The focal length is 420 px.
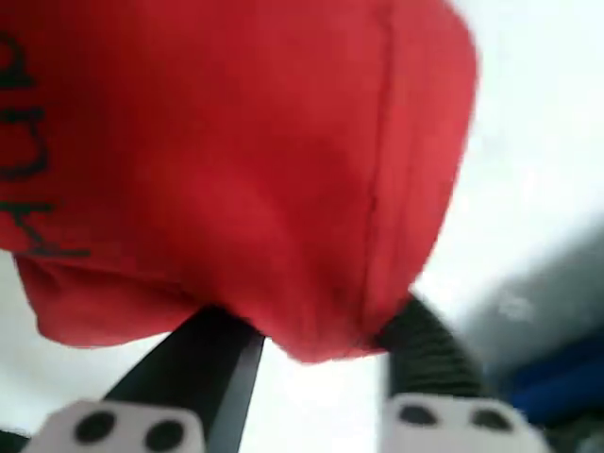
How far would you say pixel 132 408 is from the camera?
0.247 feet

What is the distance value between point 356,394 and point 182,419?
8.9 centimetres

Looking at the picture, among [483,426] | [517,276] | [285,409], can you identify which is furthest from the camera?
[285,409]

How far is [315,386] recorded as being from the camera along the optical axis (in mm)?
151

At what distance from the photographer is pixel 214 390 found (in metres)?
0.087

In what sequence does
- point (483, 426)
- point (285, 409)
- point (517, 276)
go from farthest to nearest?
point (285, 409)
point (517, 276)
point (483, 426)

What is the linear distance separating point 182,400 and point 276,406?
0.303 feet

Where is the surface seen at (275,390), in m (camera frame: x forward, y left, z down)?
(0.157, 0.013, 0.060)

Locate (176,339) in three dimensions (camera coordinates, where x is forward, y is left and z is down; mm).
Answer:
(100, 32, 26)

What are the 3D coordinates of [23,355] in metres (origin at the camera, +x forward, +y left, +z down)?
(0.168, 0.114, 0.051)

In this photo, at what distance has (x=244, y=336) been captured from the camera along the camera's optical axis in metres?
0.106

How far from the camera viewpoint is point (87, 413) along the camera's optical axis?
0.240 ft

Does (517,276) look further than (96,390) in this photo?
No

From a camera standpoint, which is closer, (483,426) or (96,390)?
(483,426)

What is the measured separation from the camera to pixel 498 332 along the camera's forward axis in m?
0.161

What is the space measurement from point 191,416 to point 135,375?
0.021 meters

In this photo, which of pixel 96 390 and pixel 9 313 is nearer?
pixel 9 313

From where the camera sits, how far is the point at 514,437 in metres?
0.070

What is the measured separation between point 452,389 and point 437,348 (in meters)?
0.013

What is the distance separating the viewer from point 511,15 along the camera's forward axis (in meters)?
0.088

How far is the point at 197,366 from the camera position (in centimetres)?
9.2

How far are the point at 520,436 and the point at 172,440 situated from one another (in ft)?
0.189
